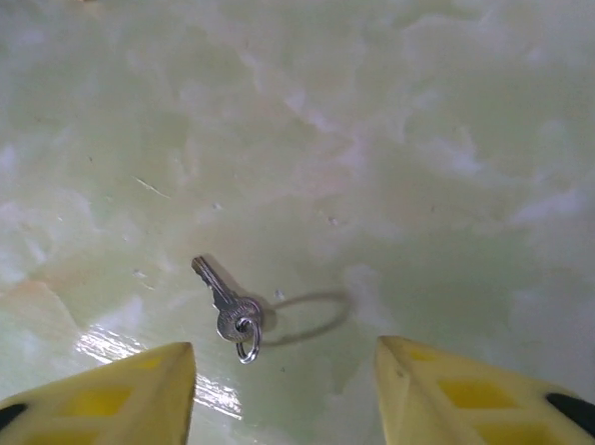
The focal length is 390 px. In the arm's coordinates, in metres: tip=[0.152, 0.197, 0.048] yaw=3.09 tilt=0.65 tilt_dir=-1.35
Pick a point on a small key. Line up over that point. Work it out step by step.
Small key: at (235, 309)
Going straight down, the gripper lands at: (307, 335)
Error right in the picture ≈ -0.024 m
Error up in the picture ≈ 0.009 m
Picture right, in the arm's axes = (cos(yaw), sin(yaw)) = (cos(3.09), sin(3.09)) = (-0.999, 0.052)
Picture up, in the arm's axes = (-sin(yaw), cos(yaw)) = (-0.052, -0.999)
Move = error right × picture right + error up × picture up = -0.024 × (-0.999, 0.052) + 0.009 × (-0.052, -0.999) = (0.024, -0.010) m
Goal = tip + move = (0.152, 0.197) + (0.024, -0.010) = (0.176, 0.187) m
Distance to move = √(0.024² + (-0.010)²) = 0.026 m
Lined up already (within 0.02 m)? 0.026 ≥ 0.02, so no
